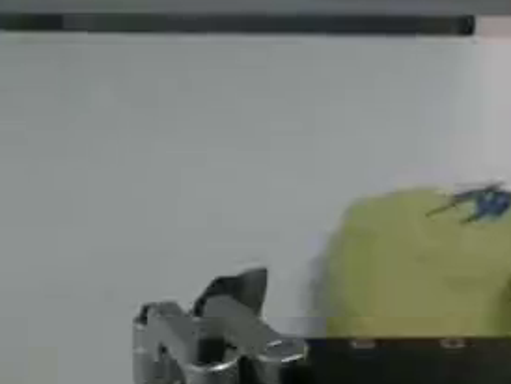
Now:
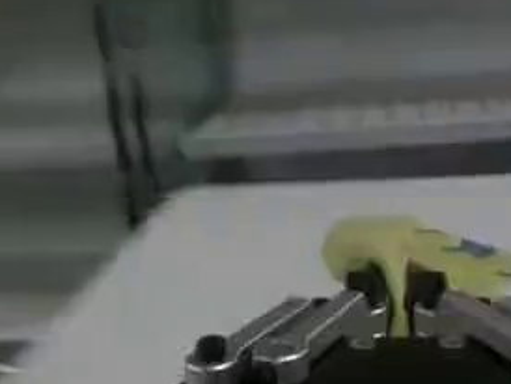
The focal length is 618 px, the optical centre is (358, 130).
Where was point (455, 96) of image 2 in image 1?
out of view
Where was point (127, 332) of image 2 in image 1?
out of view
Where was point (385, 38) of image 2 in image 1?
out of view
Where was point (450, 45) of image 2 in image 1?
out of view
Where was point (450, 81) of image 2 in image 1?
out of view
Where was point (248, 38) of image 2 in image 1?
out of view
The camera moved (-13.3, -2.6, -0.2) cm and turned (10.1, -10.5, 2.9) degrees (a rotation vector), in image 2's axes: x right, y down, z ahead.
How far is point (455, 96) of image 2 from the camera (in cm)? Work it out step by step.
In image 1: out of view, so can't triangulate
Depth by eye ≈ 121.6 cm
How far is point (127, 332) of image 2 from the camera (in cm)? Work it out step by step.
In image 1: out of view, so can't triangulate
Depth by eye ≈ 37.5 cm
